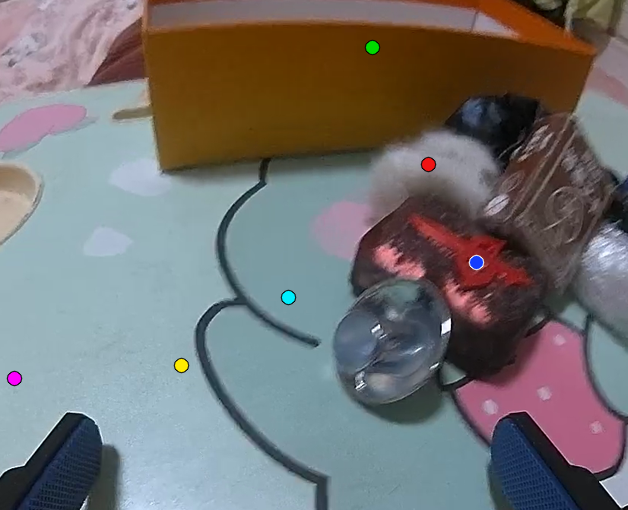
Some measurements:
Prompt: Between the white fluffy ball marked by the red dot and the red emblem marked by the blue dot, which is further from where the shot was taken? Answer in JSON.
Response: {"result": "white fluffy ball"}

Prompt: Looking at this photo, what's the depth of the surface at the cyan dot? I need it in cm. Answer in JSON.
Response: {"result_cm": 15.2}

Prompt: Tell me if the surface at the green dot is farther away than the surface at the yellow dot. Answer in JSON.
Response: {"result": true}

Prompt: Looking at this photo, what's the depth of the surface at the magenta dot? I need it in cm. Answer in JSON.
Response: {"result_cm": 11.9}

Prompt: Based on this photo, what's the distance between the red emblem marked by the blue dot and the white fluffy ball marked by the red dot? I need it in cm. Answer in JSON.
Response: {"result_cm": 4.2}

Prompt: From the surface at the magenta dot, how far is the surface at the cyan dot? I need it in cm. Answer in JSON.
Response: {"result_cm": 9.1}

